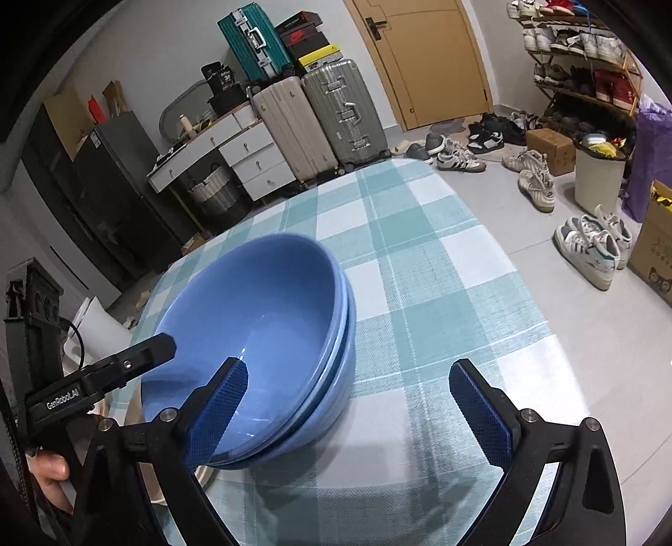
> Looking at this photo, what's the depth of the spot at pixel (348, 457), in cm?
18.1 centimeters
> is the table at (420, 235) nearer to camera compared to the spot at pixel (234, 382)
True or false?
False
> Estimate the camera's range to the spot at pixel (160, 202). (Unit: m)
1.675 meters
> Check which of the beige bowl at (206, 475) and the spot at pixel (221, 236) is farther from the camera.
The spot at pixel (221, 236)
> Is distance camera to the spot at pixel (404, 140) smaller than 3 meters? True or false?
True
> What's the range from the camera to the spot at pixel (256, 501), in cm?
17.2 centimeters
